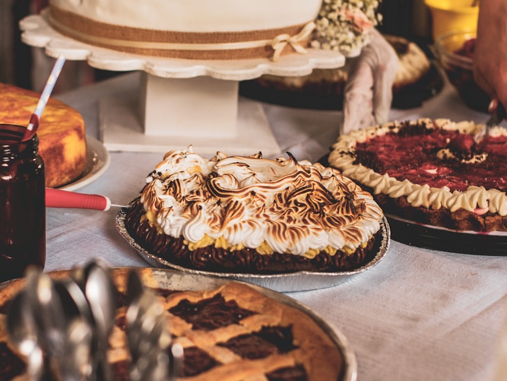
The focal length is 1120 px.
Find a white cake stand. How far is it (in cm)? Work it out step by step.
Location: (180, 95)
Edge pixels: (22, 40), (341, 65)
Apparent size = √((341 - 22)² + (65 - 40)²) = 320 px
True size ≈ 36.0 cm
Depth = focal length × true size / apparent size = 1120 × 36.0 / 320 = 126.0 cm
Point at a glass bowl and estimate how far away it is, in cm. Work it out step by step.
Location: (460, 66)
Edge pixels: (448, 32), (477, 110)
Apparent size = √((477 - 448)² + (110 - 32)²) = 83 px
True size ≈ 10.5 cm
Depth = focal length × true size / apparent size = 1120 × 10.5 / 83 = 141.7 cm
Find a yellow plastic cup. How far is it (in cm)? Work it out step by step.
Location: (452, 12)
Edge pixels: (430, 12), (478, 13)
Apparent size = √((478 - 430)² + (13 - 12)²) = 48 px
True size ≈ 6.7 cm
Depth = focal length × true size / apparent size = 1120 × 6.7 / 48 = 156.3 cm
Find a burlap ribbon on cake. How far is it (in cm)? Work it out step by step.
Location: (182, 39)
Edge pixels: (51, 24), (305, 46)
Apparent size = √((305 - 51)² + (46 - 24)²) = 255 px
True size ≈ 27.4 cm
Depth = focal length × true size / apparent size = 1120 × 27.4 / 255 = 120.3 cm
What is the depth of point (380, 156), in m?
1.140
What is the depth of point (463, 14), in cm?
150.2
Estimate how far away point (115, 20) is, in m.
1.190
